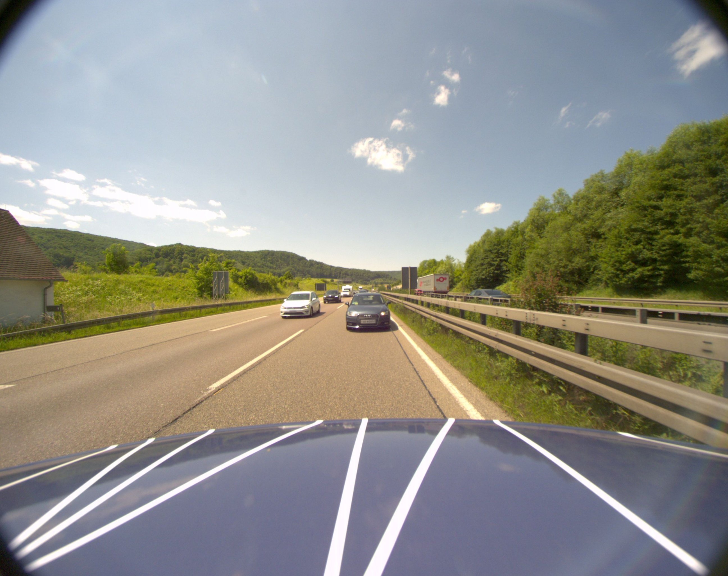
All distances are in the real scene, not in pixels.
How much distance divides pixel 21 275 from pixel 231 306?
11.0 meters

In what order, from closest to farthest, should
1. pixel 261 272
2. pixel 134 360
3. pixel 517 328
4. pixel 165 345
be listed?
pixel 517 328 → pixel 134 360 → pixel 165 345 → pixel 261 272

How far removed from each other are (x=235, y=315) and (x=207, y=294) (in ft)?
38.8

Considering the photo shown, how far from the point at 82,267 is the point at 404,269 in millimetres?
31798

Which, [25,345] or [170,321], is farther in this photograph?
[170,321]

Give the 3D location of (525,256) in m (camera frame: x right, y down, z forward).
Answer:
(26.21, -5.57, 41.73)

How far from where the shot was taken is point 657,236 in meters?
20.5

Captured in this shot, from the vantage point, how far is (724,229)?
1634cm

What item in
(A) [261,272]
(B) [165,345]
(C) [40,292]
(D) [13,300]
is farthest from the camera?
(A) [261,272]

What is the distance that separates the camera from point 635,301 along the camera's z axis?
734 inches

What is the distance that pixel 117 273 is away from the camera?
101 ft

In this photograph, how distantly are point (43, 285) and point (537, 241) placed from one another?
4818cm

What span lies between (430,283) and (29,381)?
43541 millimetres

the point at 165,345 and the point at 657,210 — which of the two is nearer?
the point at 165,345

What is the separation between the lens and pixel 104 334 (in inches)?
434

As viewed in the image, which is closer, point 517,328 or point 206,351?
point 517,328

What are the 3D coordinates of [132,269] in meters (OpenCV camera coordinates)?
(-31.83, -2.90, 34.98)

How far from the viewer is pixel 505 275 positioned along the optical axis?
4949 centimetres

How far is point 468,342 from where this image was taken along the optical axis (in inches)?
218

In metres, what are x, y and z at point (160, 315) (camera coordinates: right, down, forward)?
(-11.71, 1.42, 14.58)

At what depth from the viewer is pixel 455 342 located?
673 centimetres

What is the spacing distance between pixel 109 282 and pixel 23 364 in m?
24.2

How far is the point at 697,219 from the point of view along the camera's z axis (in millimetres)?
18044
